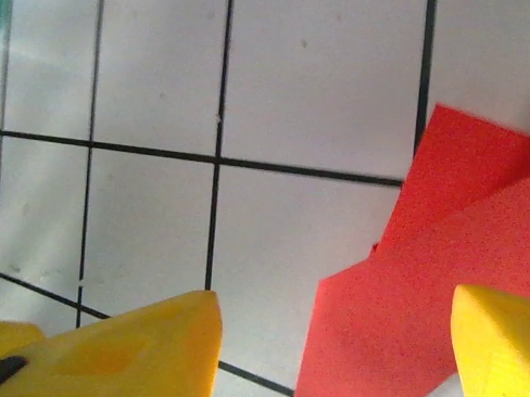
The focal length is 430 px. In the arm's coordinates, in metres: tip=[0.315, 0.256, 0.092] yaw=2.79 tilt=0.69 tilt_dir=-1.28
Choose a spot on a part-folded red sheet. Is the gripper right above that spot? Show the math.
Part-folded red sheet: at (504, 210)
Going straight down, the gripper lands at: (420, 258)
Gap right in the picture ≈ 0.029 m
Gap up in the picture ≈ 0.017 m
Picture right, in the arm's axes = (cos(yaw), sin(yaw)) = (cos(2.79), sin(2.79)) = (-0.939, 0.344)
Picture up, in the arm's axes = (-sin(yaw), cos(yaw)) = (-0.344, -0.939)
Move = gap right × picture right + gap up × picture up = 0.029 × (-0.939, 0.344) + 0.017 × (-0.344, -0.939) = (-0.033, -0.006) m
Goal = tip + move = (0.315, 0.256) + (-0.033, -0.006) = (0.282, 0.250) m
Distance to move = √((-0.033)² + (-0.006)²) = 0.034 m
Lined up (within 0.02 m)? 0.034 ≥ 0.02, so no
